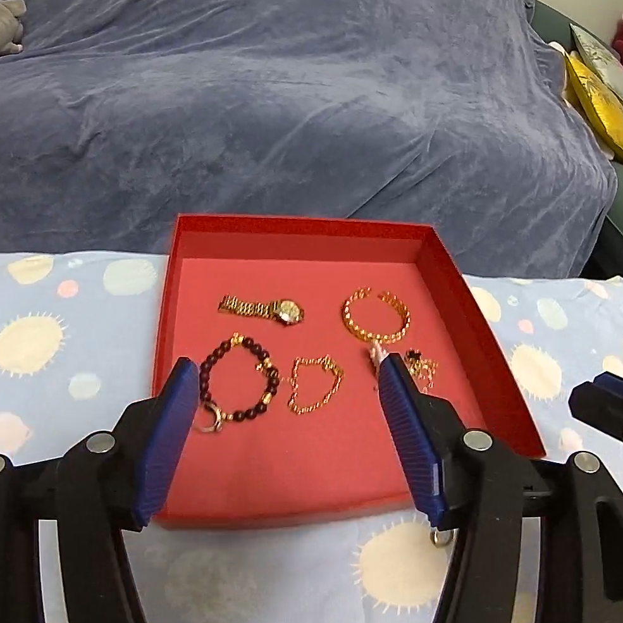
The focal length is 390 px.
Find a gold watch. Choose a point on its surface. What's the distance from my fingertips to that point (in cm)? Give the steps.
Where the fingertips would meet: at (290, 371), depth ≈ 13.1 cm
Gold watch: at (286, 312), depth ≈ 31.1 cm
Ahead = object depth - fingertip depth = 31.1 - 13.1 = 18.0 cm
Right of the fingertips ≈ -0.3 cm
Down from the fingertips ≈ 0.0 cm
Straight-line distance = sqrt(ahead^2 + right^2 + down^2) = sqrt(18.0^2 + (-0.3)^2 + 0.0^2) = 18.0 cm
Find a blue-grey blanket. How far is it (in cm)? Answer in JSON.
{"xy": [209, 58], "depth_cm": 81.8}
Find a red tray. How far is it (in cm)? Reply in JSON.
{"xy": [283, 467], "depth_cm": 22.9}
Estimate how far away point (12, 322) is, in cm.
26.2
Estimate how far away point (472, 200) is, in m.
0.808
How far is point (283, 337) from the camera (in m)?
0.305
